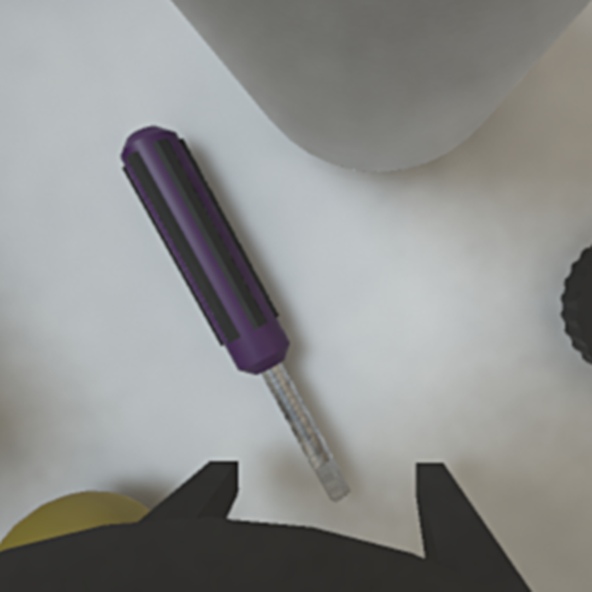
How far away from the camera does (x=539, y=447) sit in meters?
0.138

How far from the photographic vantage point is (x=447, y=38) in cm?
4.8

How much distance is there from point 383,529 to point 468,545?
0.216 feet

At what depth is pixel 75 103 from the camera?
5.77 inches

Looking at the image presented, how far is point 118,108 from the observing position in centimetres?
14.5

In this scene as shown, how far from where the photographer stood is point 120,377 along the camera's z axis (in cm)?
15.1

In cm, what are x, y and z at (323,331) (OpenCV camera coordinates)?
(0.7, 0.9, 14.3)

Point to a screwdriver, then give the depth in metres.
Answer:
(222, 278), 0.131 metres

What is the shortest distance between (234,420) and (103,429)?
35mm

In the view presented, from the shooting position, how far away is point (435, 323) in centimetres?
13.9

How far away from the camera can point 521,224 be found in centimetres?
13.4

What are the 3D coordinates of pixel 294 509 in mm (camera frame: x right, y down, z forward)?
(0, 56, 148)

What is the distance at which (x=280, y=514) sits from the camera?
14.9 cm
